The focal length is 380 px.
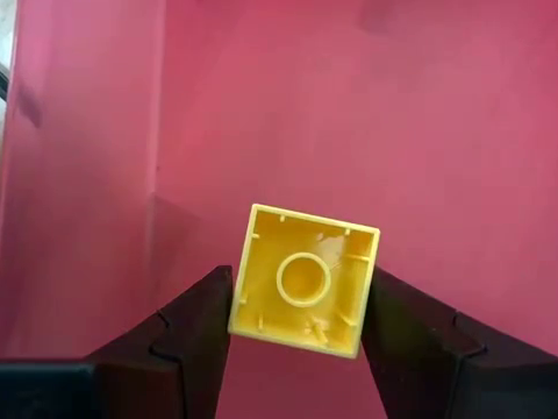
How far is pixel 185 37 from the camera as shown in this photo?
0.156 metres

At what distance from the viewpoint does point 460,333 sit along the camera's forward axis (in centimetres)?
6.6

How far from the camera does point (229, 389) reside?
136 millimetres

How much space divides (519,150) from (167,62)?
0.141 metres

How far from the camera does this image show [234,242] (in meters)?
0.143

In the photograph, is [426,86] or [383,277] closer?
[383,277]

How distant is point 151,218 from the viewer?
5.74 inches

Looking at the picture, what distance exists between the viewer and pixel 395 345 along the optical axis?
0.259 feet

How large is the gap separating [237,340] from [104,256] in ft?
0.188

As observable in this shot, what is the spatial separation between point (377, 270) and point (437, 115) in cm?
7.7

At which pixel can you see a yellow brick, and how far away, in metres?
[306,279], 0.095 metres

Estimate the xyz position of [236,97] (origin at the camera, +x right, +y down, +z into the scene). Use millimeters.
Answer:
(-17, -45, 152)

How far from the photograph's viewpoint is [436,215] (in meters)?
0.140

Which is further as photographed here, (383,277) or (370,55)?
(370,55)

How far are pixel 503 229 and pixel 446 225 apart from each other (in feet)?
0.065

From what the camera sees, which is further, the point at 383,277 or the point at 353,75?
the point at 353,75

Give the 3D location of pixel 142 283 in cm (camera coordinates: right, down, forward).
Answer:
(-5.2, 2.8, 14.1)

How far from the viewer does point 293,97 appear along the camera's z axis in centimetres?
15.0
